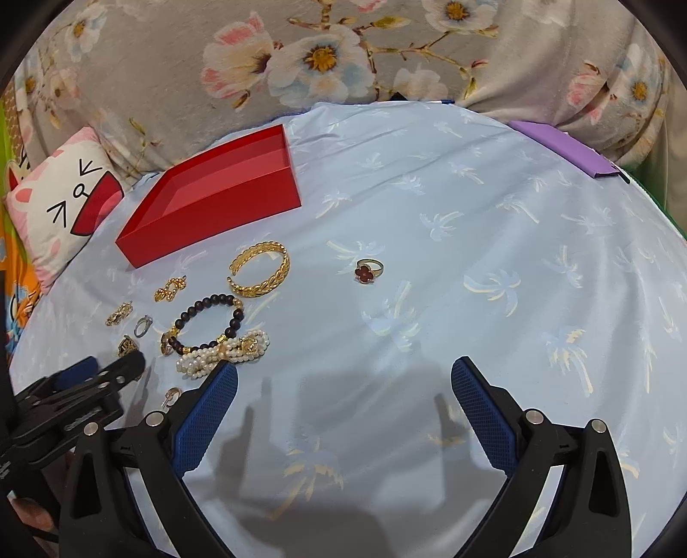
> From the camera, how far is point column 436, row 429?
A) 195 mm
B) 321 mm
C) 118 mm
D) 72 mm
C
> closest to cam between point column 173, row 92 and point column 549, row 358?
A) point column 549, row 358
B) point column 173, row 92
A
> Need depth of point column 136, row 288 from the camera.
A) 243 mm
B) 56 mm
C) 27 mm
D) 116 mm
A
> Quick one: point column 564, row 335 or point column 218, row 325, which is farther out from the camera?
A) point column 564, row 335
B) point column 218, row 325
B
